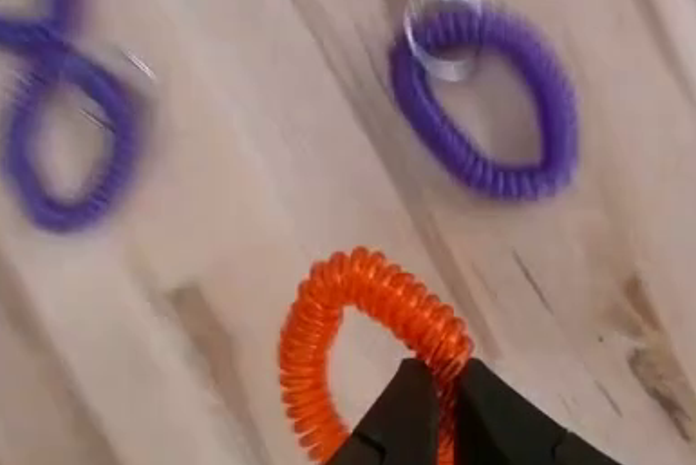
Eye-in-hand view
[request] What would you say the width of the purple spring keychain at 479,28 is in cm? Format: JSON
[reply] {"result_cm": 4.2}
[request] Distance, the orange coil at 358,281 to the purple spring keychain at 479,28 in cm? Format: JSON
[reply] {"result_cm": 9.1}
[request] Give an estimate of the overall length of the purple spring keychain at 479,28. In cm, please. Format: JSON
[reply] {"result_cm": 6.9}
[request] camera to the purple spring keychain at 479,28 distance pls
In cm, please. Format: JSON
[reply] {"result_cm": 16.2}
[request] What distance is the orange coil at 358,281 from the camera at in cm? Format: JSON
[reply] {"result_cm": 11.3}
